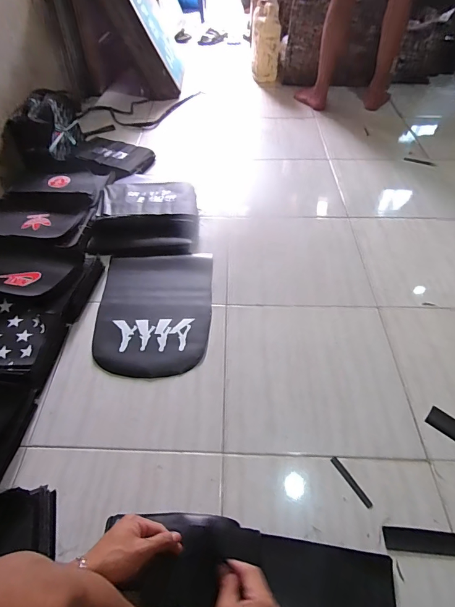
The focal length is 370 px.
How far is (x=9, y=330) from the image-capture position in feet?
2.761

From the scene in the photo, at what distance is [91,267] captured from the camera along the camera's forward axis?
1.036 m

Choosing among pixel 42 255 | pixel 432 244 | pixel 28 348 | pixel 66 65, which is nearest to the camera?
pixel 28 348

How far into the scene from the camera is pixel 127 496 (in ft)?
2.180

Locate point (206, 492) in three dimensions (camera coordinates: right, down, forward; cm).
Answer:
(-4.1, 35.9, 67.5)

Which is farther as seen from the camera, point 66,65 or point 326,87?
point 326,87

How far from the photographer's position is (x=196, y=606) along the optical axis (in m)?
0.492

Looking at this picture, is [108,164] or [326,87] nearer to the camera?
[108,164]

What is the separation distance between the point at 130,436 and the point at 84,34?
1969 mm

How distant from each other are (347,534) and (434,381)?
401mm

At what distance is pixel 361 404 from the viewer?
31.24 inches

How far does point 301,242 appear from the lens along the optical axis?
114.6 cm

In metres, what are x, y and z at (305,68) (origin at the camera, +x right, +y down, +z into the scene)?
(0.398, -1.209, 1.959)

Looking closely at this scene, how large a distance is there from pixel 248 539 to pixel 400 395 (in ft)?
1.508

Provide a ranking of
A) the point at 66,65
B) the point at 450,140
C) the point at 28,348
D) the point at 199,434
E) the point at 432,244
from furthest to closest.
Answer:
the point at 450,140 > the point at 66,65 > the point at 432,244 > the point at 28,348 > the point at 199,434

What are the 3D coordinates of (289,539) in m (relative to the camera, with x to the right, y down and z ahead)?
(0.100, 0.384, 0.584)

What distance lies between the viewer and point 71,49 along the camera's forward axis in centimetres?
174.8

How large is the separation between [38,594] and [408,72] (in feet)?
8.381

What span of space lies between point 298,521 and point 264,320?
0.465 meters

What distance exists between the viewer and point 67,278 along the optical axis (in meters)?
0.989

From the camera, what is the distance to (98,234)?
1.106 m

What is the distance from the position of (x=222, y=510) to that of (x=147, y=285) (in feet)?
2.021

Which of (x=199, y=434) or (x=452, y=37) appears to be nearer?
(x=199, y=434)
